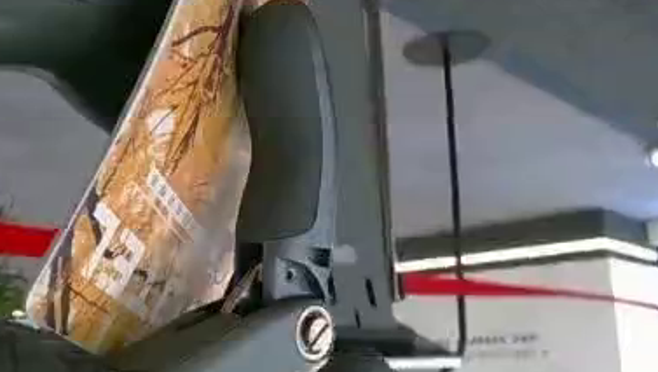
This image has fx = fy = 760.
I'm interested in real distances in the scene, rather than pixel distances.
* **Euclidean distance the spot at pixel [486, 259] to the spot at pixel [554, 261]:** 51 cm
* **depth gap the spot at pixel [522, 95] vs the spot at pixel [428, 0]:** 79 cm
* **shallower of the spot at pixel [554, 261] and the spot at pixel [41, 138]:** The spot at pixel [41, 138]
* **depth gap the spot at pixel [486, 259] vs the spot at pixel [358, 158]:** 426 cm
* **the spot at pixel [454, 35] observed depth:** 250 cm
* **the spot at pixel [454, 35] to the spot at pixel [41, 138] straight line:** 195 cm
